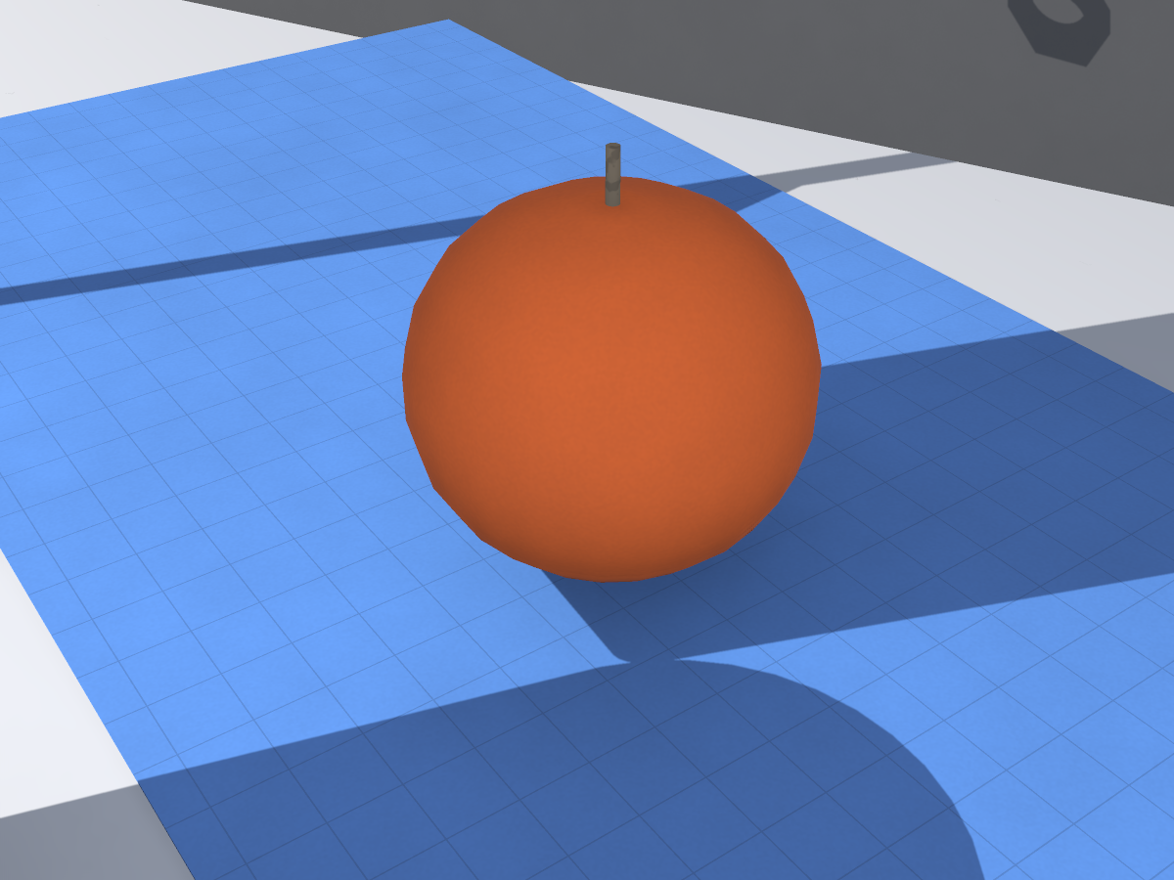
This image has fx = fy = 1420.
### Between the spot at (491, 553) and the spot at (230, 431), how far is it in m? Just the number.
0.071

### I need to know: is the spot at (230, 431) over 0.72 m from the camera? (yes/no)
No.

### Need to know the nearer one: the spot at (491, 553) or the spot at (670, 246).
spot at (670, 246)

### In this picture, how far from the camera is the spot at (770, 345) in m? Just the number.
0.229

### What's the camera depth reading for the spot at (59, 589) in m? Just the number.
0.260

